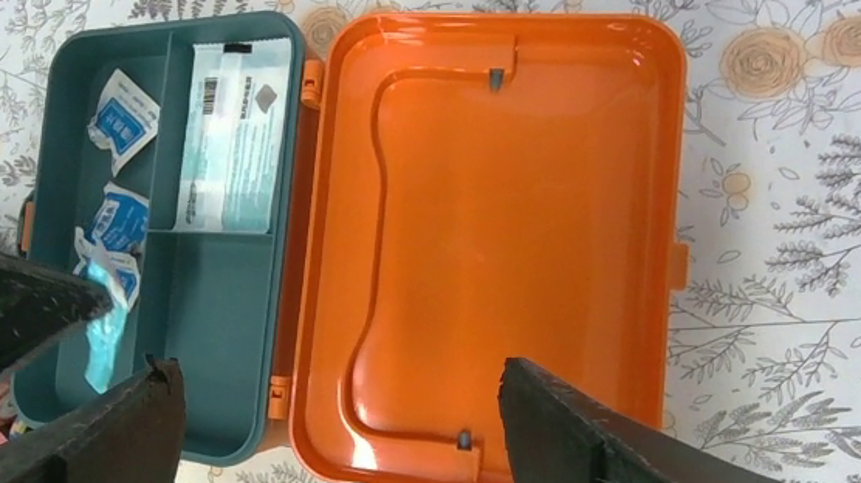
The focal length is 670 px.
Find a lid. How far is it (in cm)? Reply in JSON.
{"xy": [496, 251], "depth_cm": 31.5}
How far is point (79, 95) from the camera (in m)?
0.383
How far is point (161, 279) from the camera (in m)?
0.352
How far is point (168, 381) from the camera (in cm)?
13.5
